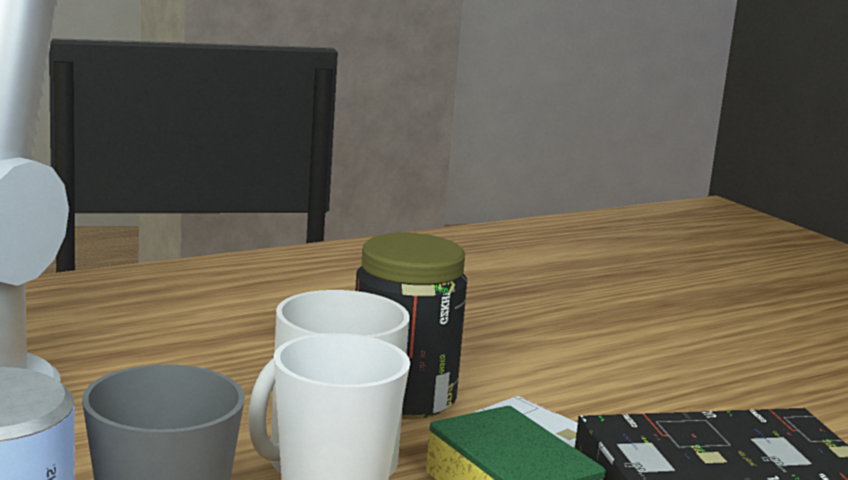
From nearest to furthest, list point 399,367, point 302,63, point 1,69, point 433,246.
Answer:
1. point 399,367
2. point 1,69
3. point 433,246
4. point 302,63

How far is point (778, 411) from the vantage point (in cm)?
82.0

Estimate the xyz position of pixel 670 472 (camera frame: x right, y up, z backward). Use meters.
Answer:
(0.140, -0.132, -0.728)

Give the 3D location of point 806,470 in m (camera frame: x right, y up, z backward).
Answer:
(0.222, -0.134, -0.743)

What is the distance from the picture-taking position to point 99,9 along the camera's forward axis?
3.578 m

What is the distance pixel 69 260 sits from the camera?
1.919 m

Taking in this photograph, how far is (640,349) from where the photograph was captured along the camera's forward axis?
995 millimetres

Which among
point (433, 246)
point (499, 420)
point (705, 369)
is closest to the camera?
point (499, 420)

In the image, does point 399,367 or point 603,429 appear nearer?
point 399,367

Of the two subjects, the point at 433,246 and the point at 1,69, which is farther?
the point at 433,246

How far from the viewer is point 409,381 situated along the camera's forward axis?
32.69 inches

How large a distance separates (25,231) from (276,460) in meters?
0.194

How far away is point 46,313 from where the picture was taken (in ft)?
3.196

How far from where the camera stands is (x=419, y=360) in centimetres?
82.7

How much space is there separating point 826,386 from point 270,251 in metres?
0.493

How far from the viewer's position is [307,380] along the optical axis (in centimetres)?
63.2

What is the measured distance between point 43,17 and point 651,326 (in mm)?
549

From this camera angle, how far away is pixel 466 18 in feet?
12.654

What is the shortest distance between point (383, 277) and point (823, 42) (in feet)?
2.298

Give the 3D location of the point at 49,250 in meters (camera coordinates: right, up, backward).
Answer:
(-0.221, -0.006, -0.754)

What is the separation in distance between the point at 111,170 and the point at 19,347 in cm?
117.3

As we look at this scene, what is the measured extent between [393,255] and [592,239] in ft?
1.576

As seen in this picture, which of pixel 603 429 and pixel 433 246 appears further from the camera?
pixel 433 246
